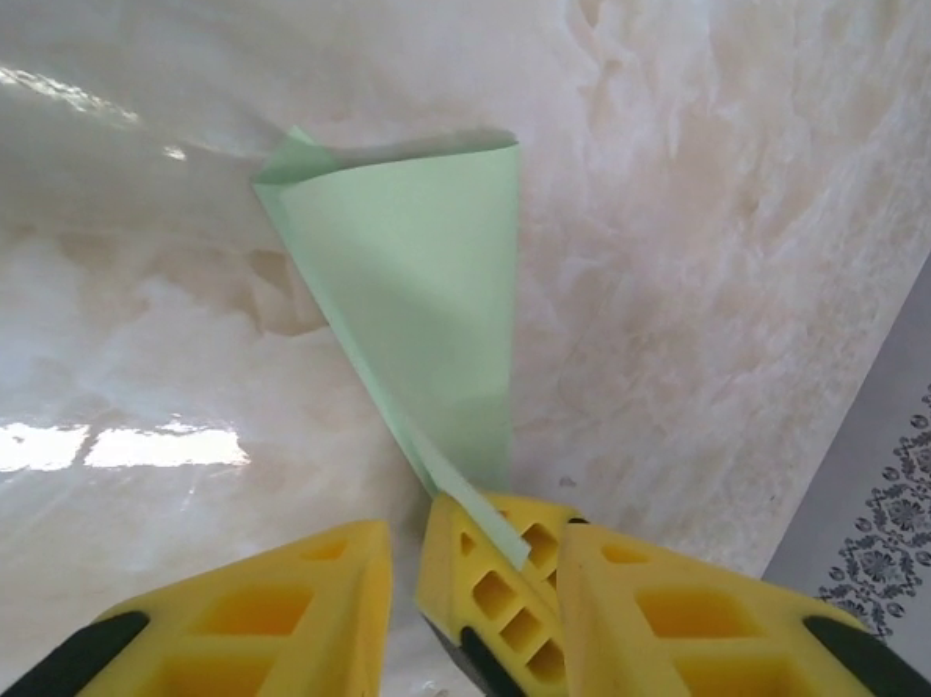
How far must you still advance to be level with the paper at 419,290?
9.1 cm

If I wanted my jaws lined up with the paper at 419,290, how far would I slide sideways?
left: 1.6 cm

